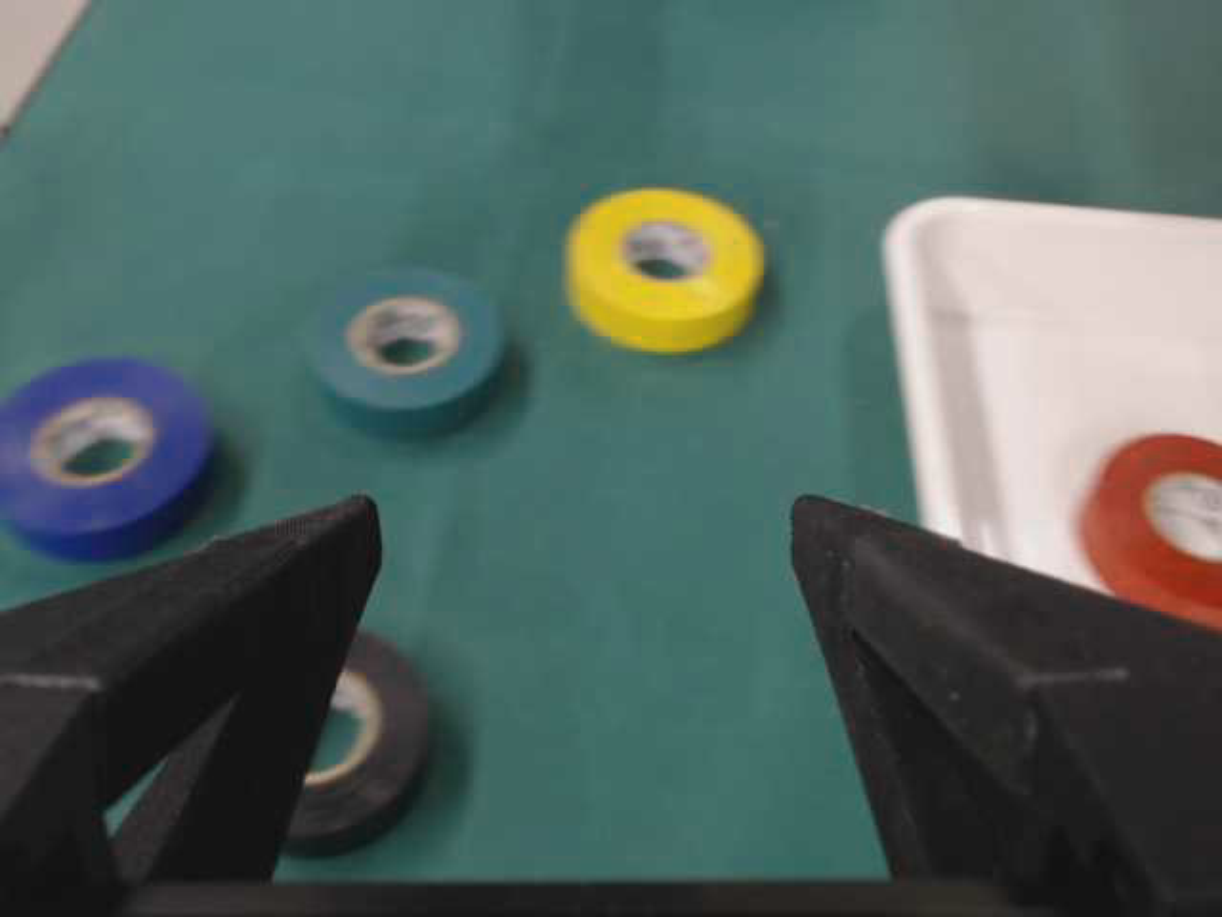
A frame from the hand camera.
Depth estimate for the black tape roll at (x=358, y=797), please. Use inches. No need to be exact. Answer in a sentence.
Looking through the camera, the black tape roll at (x=358, y=797) is about 13 in away.

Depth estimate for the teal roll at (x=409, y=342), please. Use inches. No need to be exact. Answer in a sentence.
Looking through the camera, the teal roll at (x=409, y=342) is about 18 in away.

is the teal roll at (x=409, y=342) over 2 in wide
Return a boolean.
true

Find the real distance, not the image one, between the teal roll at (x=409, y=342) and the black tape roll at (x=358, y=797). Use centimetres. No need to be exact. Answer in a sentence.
distance from the teal roll at (x=409, y=342) to the black tape roll at (x=358, y=797) is roughly 18 cm

